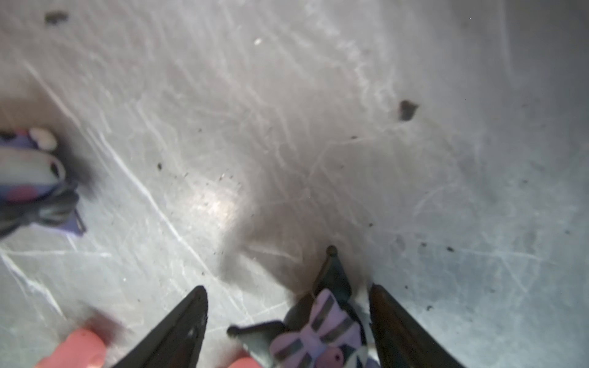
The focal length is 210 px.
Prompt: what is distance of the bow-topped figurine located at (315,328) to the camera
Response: 7.7 cm.

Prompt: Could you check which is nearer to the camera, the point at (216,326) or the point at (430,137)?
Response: The point at (430,137).

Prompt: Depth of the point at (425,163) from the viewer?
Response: 8.2 cm.

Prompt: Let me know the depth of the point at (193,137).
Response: 9.0 cm.

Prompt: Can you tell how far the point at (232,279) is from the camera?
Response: 10.6 cm.

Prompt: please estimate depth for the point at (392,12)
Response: 7.1 cm.

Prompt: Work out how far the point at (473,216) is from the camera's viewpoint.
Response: 8.5 cm.

